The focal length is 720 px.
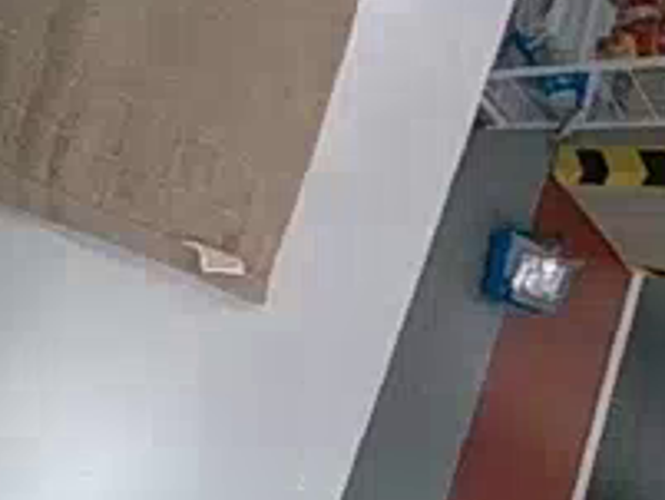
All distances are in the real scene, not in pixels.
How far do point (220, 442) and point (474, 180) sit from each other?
1778 millimetres

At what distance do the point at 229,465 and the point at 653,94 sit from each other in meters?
1.959

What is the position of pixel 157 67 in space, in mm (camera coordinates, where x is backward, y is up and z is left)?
(-351, 92, 89)

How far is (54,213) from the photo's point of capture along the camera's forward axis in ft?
1.040

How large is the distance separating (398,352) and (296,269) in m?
1.501

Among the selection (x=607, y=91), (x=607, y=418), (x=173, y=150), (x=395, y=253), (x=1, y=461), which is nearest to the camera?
(x=1, y=461)

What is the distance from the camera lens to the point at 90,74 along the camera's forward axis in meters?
0.323

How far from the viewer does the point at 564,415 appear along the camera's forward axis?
2704mm

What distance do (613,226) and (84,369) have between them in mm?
2584

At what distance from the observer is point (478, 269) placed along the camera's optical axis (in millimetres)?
2173

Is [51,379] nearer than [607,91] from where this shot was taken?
Yes

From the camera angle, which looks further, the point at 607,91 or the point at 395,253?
the point at 607,91

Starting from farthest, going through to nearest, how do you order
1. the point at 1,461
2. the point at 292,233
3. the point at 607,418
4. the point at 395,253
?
the point at 607,418, the point at 395,253, the point at 292,233, the point at 1,461

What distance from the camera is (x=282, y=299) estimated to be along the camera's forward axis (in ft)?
1.439

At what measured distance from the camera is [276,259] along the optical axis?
16.88 inches

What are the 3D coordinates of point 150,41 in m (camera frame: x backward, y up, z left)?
(-0.346, 0.105, 0.092)

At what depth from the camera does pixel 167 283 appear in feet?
1.224

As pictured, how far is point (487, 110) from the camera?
6.473 feet

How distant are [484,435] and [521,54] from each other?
1.134 metres

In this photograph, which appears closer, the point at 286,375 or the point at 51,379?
the point at 51,379

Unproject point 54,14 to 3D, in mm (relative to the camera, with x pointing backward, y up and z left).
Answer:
(-306, 107, 127)

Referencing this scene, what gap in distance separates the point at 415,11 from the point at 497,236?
1.731 m

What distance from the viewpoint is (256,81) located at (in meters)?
0.402
